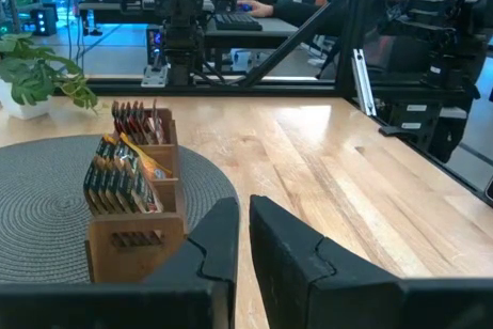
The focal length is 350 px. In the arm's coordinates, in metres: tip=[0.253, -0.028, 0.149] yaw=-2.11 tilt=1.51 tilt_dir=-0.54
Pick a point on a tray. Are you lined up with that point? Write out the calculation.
Tray: at (136, 239)
Spot straight below the gripper: below the image
Offset right in the image ≈ -0.061 m
Offset up in the image ≈ 0.114 m
Image right, in the arm's axes = (cos(yaw), sin(yaw)) = (cos(-2.11), sin(-2.11)) = (-0.513, -0.858)
Image up, in the arm's axes = (-sin(yaw), cos(yaw)) = (0.858, -0.513)
Move = offset right · image right + offset up · image up = -0.061 · (-0.513, -0.858) + 0.114 · (0.858, -0.513) = (0.129, -0.006) m
Goal = tip + move = (0.253, -0.028) + (0.129, -0.006) = (0.382, -0.034) m
Distance to move = √(0.129² + (-0.006)²) = 0.129 m
Lined up (within 0.02 m)? 0.129 ≥ 0.02, so no
